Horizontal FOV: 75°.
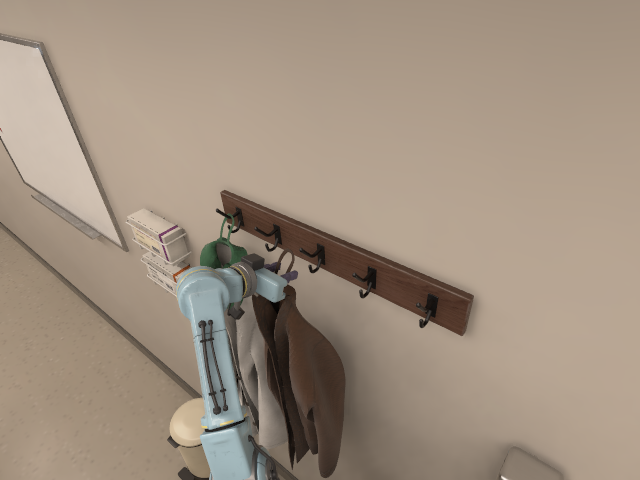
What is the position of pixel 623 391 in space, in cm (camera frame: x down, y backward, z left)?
(24.3, -66.4, -48.7)

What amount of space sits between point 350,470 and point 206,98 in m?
1.384

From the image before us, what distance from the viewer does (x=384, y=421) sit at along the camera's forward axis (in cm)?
120.5

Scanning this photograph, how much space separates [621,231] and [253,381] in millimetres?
1121

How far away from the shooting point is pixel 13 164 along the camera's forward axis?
8.395 feet

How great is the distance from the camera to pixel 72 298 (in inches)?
130.59

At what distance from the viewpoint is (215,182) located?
1143 millimetres

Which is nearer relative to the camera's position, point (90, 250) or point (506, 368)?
point (506, 368)

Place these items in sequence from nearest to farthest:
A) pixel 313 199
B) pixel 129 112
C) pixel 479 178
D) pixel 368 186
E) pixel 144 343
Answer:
pixel 479 178
pixel 368 186
pixel 313 199
pixel 129 112
pixel 144 343

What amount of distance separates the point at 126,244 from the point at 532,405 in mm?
1737

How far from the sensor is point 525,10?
1.626 ft

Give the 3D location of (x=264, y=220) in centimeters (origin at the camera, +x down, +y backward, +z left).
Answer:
(-4.9, -104.7, 14.0)

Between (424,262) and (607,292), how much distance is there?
0.966ft

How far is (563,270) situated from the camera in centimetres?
62.8

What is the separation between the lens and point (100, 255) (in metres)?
2.314

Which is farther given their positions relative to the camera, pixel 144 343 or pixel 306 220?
pixel 144 343

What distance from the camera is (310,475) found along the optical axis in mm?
1883

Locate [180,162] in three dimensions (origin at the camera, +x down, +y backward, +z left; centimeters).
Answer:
(-22.7, -121.3, 40.9)

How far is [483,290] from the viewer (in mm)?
742

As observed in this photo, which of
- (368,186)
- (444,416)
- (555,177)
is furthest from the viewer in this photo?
(444,416)

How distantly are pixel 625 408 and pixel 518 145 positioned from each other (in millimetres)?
475

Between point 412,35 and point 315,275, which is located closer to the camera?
point 412,35

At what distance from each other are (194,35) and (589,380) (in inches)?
39.87
